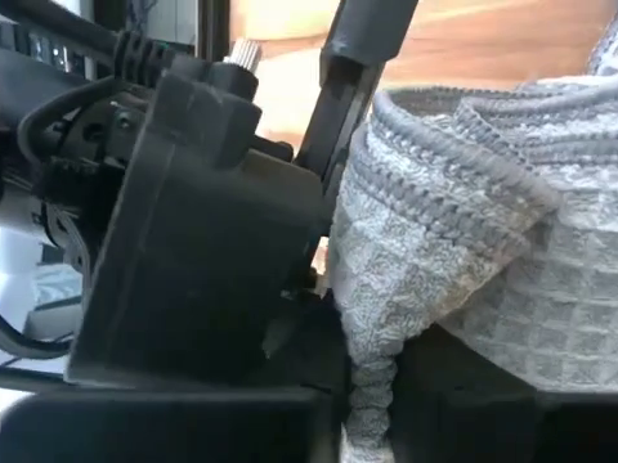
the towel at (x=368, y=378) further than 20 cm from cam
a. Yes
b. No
b. No
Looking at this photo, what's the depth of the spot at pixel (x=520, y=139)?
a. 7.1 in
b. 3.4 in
b. 3.4 in
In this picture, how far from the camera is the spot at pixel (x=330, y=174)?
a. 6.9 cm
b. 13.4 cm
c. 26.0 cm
b. 13.4 cm
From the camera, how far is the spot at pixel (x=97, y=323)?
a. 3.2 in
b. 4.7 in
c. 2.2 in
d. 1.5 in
a. 3.2 in
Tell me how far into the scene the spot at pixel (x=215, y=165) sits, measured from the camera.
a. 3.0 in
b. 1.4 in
a. 3.0 in
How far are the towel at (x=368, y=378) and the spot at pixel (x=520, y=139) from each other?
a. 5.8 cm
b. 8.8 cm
a. 5.8 cm
